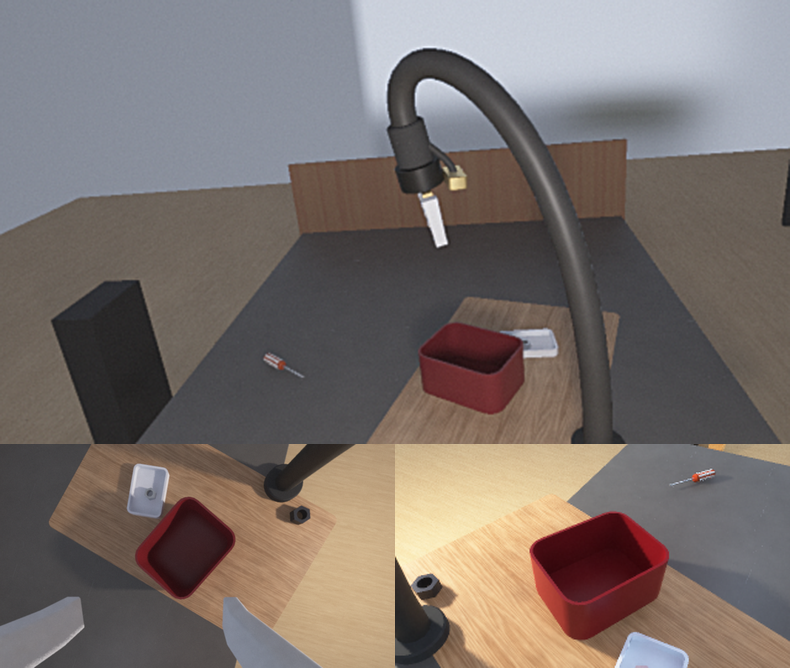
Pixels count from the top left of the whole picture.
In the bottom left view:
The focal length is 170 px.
1. left or right of the gripper, the nut seen at [148, 491]? Format: JSON
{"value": "left"}
2. left or right of the gripper, the tray seen at [145, 482]? Format: JSON
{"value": "left"}
3. Report the distance the tray seen at [145, 482] lies ahead of the fingertips along the gripper's heading. I need it in millimeters. Format: JSON
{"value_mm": 386}
4. If we only count the gripper's forward direction, how far is the nut seen at [148, 491] from the fingertips (millimeters)? Format: JSON
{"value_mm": 374}
5. The tray seen at [145, 482] relative to the end effector axis, up/down, as seen from the wrist camera (millimeters)? Format: JSON Count up as positive.
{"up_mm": 156}
